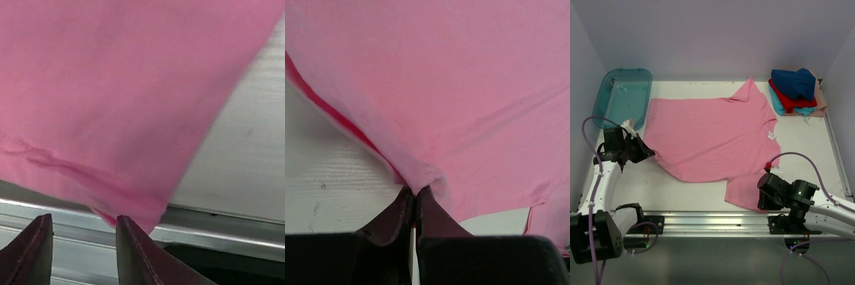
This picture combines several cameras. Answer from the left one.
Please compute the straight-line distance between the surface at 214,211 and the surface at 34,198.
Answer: approx. 8.5 centimetres
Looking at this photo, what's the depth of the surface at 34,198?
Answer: approx. 18.4 centimetres
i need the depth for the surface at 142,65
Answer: approx. 15.0 centimetres
